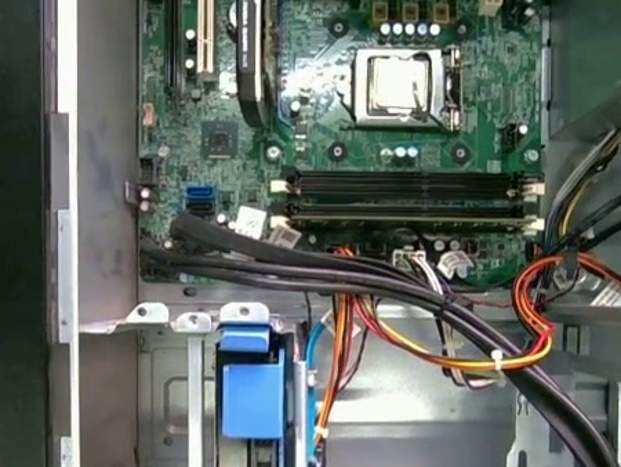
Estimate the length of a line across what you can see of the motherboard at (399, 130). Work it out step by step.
Physical size ≈ 24.3 cm
Opposite edges: (140, 129), (540, 132)
Size in the image = √((540 − 140)² + (132 − 129)²) = 400 px
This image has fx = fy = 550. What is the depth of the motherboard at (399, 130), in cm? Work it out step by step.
Distance from the camera = focal length × physical size ÷ size in the image = 550 × 24.3 ÷ 400 = 33.4 cm
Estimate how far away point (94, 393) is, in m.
0.265
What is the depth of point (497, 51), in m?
0.329
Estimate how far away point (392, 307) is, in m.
0.350
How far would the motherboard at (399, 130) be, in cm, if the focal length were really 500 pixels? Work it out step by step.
Distance from the camera = focal length × physical size ÷ size in the image = 500 × 24.3 ÷ 400 = 30.4 cm
